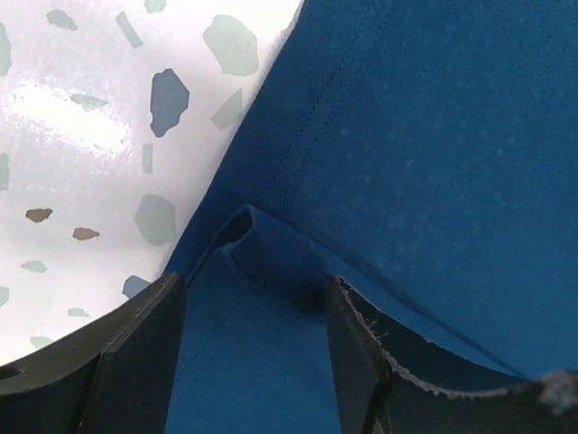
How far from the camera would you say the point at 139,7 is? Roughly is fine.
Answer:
About 131 mm
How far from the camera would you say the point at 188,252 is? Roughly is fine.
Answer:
About 163 mm
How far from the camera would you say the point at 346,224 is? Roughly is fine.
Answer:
About 170 mm
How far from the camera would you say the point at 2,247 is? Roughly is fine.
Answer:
About 153 mm
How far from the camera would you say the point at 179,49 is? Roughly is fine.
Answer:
About 137 mm
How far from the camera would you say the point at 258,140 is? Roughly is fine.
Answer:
About 151 mm
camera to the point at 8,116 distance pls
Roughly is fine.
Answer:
About 137 mm
